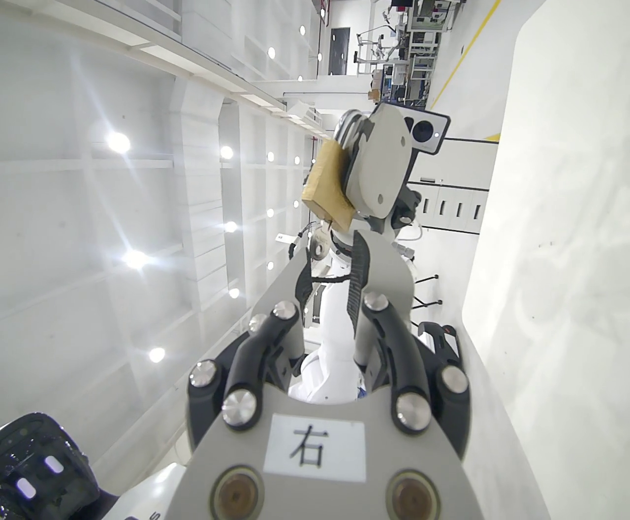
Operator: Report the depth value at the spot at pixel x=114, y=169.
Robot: 117.4 in.
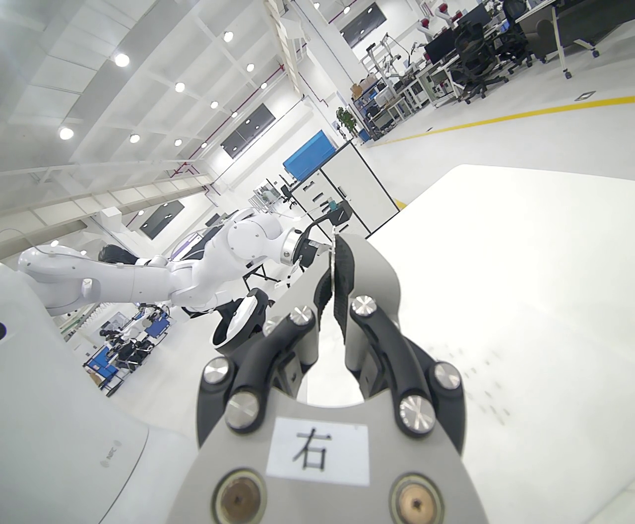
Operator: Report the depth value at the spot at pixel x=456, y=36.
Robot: 142.8 in.
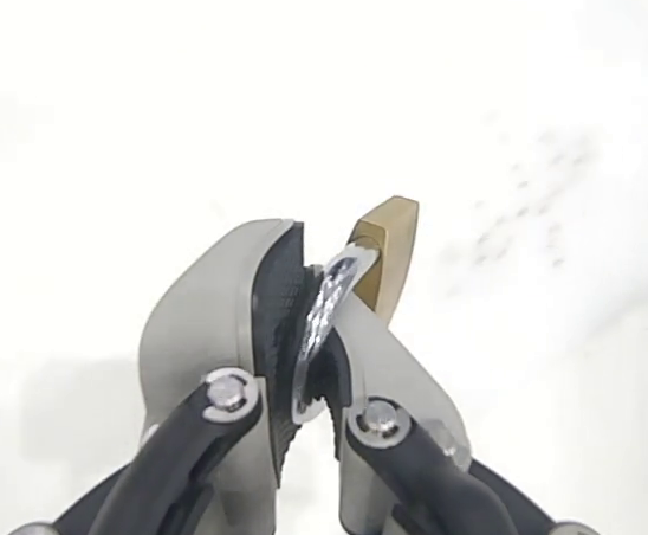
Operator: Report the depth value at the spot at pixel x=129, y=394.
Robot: 8.9 in.
